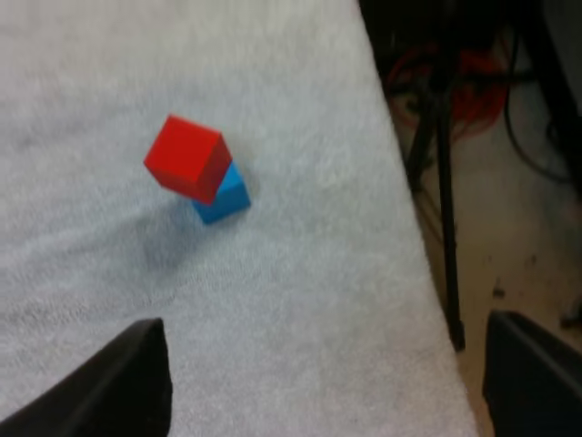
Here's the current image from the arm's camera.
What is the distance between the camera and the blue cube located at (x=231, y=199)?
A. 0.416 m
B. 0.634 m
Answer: A
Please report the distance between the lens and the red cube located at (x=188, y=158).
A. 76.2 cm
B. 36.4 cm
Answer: B
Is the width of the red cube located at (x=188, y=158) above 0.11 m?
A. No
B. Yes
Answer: A
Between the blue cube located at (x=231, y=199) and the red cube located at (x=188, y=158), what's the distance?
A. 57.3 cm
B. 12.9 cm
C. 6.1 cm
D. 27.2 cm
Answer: C
